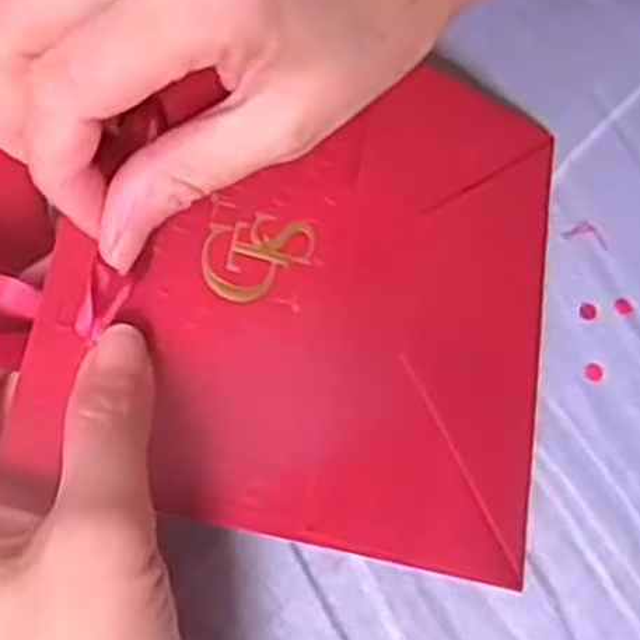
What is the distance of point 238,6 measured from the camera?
0.645 ft

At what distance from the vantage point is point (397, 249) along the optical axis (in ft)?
0.873

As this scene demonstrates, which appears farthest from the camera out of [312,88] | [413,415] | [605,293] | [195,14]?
[605,293]

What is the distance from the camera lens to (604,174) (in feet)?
1.009

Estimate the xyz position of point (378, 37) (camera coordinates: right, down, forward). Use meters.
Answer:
(0.014, -0.067, 0.227)

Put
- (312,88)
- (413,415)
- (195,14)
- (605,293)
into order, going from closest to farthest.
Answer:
1. (195,14)
2. (312,88)
3. (413,415)
4. (605,293)

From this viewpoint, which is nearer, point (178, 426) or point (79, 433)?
point (79, 433)

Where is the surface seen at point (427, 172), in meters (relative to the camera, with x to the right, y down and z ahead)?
(0.031, -0.042, 0.273)

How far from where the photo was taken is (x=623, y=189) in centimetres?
30.6

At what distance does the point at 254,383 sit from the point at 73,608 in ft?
0.258

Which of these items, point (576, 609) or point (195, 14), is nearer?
point (195, 14)

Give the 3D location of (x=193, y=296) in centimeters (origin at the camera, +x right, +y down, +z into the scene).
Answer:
(-3.3, -0.6, 24.8)

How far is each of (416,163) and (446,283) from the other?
0.117 ft

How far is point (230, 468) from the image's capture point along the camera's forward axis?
239 millimetres

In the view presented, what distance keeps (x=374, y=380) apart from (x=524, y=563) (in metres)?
0.065

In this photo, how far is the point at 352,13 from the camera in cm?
21.8

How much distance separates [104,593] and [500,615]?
0.402ft

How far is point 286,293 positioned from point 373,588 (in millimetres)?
84

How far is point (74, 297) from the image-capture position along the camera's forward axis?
23.3cm

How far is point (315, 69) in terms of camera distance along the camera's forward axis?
0.220m

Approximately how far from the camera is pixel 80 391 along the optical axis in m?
0.220

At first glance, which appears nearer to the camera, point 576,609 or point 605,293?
point 576,609
